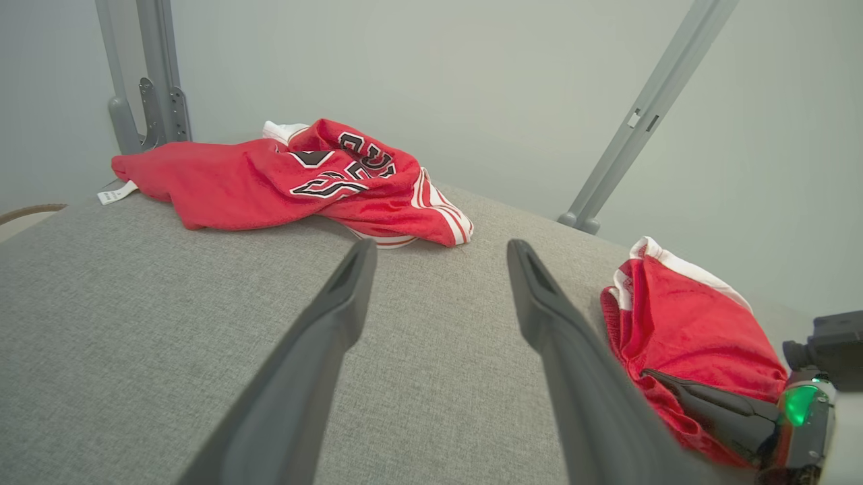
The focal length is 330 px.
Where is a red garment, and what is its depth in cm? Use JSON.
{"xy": [256, 184], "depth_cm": 27.9}
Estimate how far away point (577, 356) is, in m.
0.071
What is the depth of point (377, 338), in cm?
22.1
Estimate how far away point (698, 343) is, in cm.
25.1
